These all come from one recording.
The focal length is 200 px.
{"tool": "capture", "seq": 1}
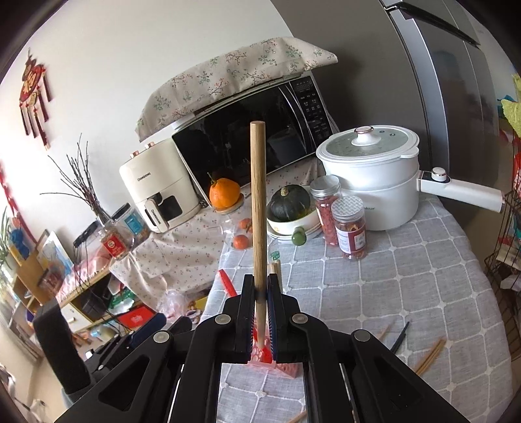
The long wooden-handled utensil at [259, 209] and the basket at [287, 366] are 230mm apart.
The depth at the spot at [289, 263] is 435mm.
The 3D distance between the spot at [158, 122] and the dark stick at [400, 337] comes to 655mm.
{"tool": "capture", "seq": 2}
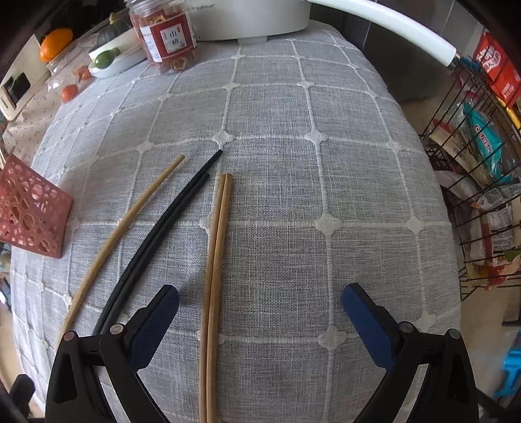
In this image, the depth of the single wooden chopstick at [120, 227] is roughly 120mm.
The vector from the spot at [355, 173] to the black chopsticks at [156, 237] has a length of 143mm.
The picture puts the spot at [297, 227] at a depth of 120mm.
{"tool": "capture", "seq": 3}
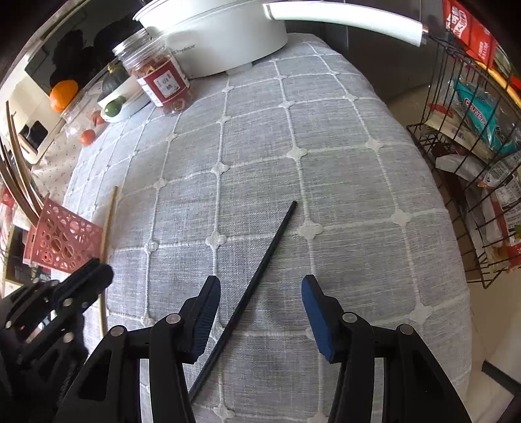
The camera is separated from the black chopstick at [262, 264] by 136mm.
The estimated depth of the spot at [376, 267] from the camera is 116mm.
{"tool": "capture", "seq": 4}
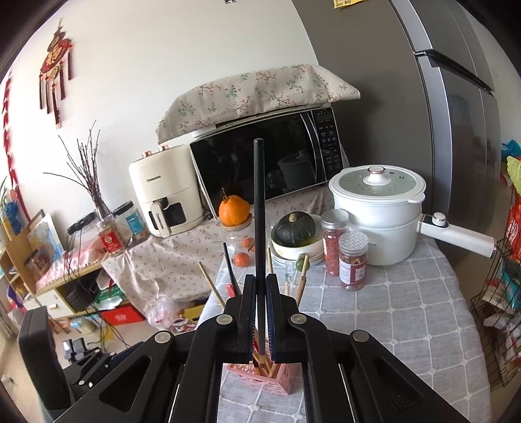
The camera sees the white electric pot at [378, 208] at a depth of 325mm.
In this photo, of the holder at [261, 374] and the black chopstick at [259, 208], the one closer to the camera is the black chopstick.
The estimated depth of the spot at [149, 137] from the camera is 715mm.
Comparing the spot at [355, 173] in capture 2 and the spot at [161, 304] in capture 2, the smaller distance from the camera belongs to the spot at [161, 304] in capture 2.
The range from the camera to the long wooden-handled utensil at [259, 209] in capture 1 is 98mm.
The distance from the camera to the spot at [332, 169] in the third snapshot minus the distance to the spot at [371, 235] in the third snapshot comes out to 24mm.
